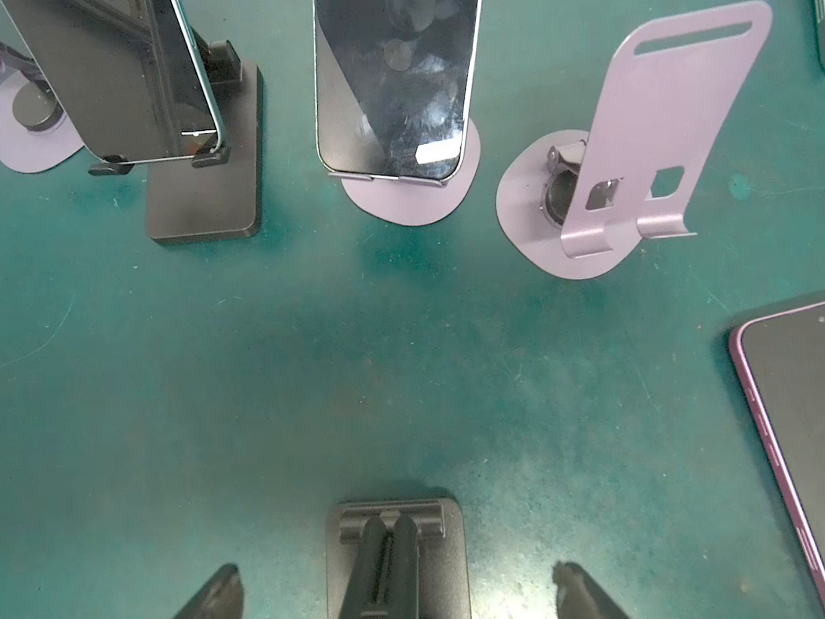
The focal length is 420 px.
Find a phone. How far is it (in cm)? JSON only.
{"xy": [395, 50], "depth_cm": 17.6}
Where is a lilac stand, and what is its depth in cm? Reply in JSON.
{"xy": [29, 150], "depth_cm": 28.0}
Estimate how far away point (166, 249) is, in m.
0.259
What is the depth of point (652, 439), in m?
0.215
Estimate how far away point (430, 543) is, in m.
0.208
